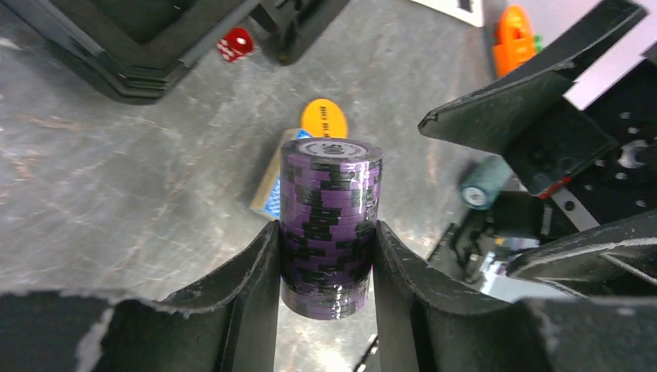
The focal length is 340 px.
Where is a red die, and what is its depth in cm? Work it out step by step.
Position in the image: (235, 44)
Opposite edges: (221, 54), (249, 35)
Size in the image = √((249 − 221)² + (54 − 35)²) = 34 px
True size ≈ 2.3 cm
Distance = focal length × true size / size in the image = 340 × 2.3 / 34 = 23.0 cm
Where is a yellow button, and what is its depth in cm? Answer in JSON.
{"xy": [322, 116], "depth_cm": 28.4}
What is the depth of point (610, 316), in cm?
3.2
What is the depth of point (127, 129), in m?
0.196
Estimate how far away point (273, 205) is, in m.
0.225
